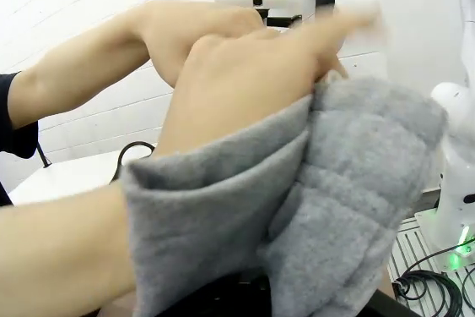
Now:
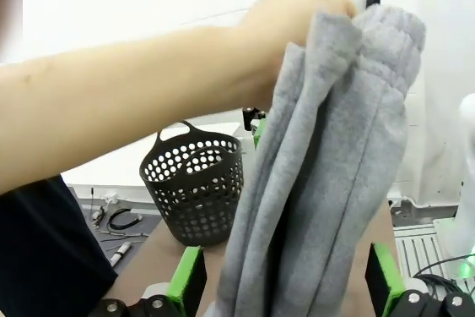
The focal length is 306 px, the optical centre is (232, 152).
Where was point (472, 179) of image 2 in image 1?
[453, 170]
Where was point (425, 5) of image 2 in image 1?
out of view
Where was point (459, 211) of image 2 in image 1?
[441, 203]
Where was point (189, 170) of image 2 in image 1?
hidden
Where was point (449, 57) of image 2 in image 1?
[411, 45]
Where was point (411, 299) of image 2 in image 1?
on the gripper
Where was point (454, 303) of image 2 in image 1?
on the gripper
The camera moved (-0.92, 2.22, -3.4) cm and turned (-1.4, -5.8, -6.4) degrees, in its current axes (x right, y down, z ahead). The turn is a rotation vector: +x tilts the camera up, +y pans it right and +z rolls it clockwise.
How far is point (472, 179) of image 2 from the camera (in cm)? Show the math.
Same point in image 1: (453, 170)
Lens distortion: too large to triangulate
Depth ≈ 51.5 cm
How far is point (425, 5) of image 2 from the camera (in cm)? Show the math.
Same point in image 1: out of view, so can't triangulate
Depth ≈ 124.9 cm
